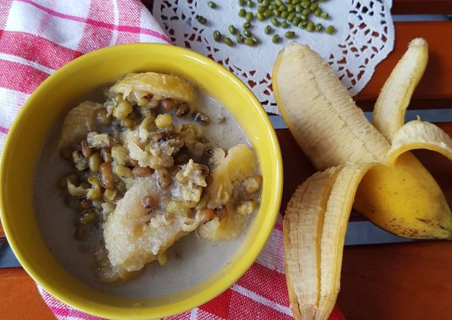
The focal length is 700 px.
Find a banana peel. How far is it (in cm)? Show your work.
Position in the image: (400, 88)
Edge pixels: (381, 133), (422, 39)
Size in pixels = sqrt((422 - 381)^2 + (133 - 39)^2) = 103 px
Physical size: about 5.3 cm
Distance from the camera = focal length * physical size / size in pixels = 700 * 5.3 / 103 = 36.0 cm
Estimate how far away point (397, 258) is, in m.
0.361
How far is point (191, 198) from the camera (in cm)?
29.6
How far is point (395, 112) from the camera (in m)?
0.355
